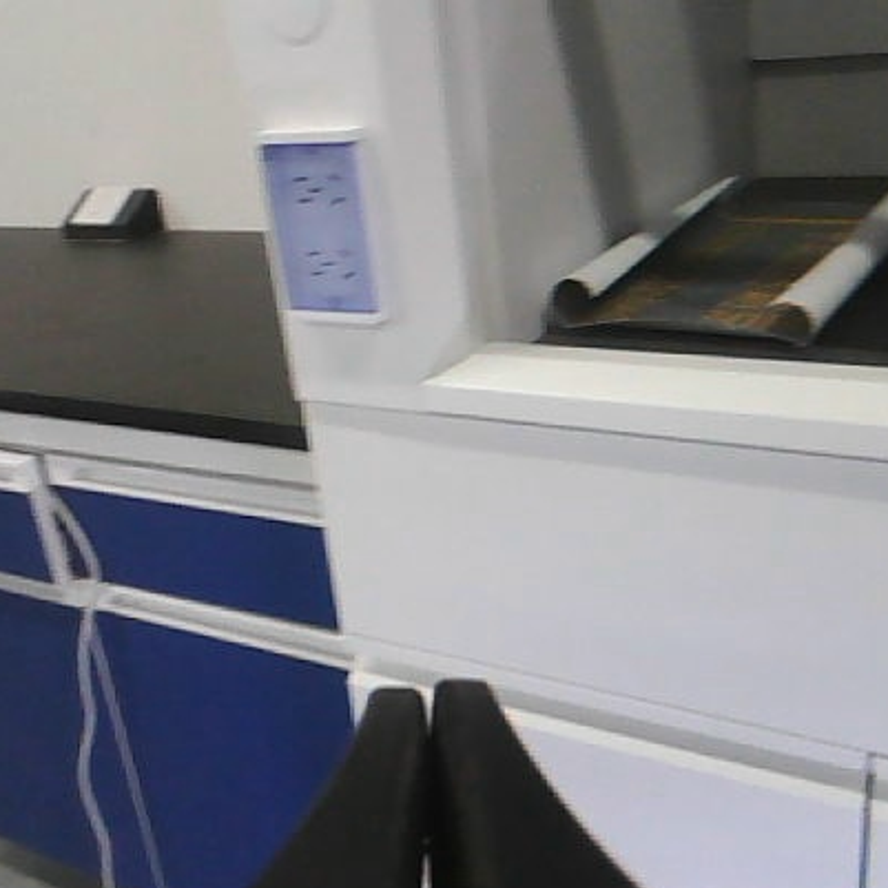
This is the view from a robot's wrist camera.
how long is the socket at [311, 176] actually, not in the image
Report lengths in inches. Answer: Around 4.1 in long.
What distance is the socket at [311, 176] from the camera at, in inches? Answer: Looks like 24.6 in.
